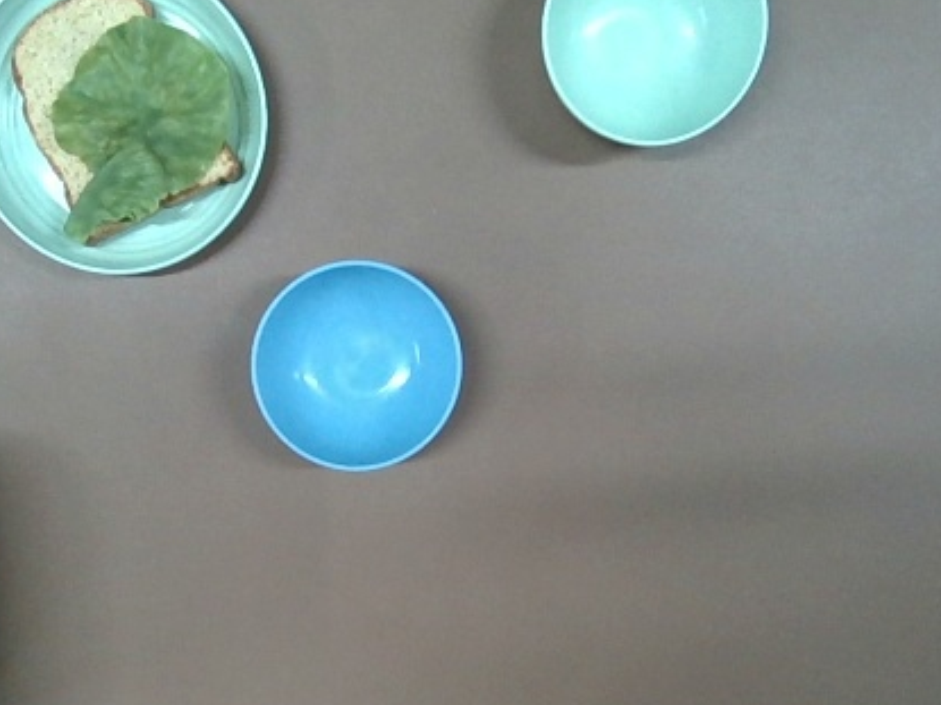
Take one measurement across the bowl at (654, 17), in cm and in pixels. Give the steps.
True size ≈ 13.5 cm
Edge pixels: (543, 27), (767, 27)
Apparent size = 767 − 543 = 224 px
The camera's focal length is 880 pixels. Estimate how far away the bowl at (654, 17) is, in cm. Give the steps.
Depth = focal length × true size / apparent size = 880 × 13.5 / 224 = 53.0 cm
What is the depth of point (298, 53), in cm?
57.9
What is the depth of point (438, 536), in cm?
64.1
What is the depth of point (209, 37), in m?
0.564
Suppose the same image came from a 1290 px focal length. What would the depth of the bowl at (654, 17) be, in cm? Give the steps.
Depth = focal length × true size / apparent size = 1290 × 13.5 / 224 = 77.7 cm
